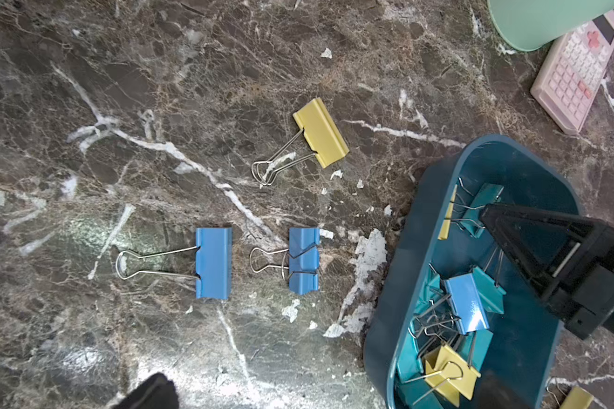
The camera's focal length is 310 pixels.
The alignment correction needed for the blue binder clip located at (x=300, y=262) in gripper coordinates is 1.8cm to the left and 5.8cm down.
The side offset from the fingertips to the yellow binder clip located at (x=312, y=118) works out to 0.8cm to the left.
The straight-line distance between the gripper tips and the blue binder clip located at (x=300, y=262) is 15.8cm.
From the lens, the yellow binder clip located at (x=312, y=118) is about 26.0cm away.
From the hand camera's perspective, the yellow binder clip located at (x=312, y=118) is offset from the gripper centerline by 3.7cm up.
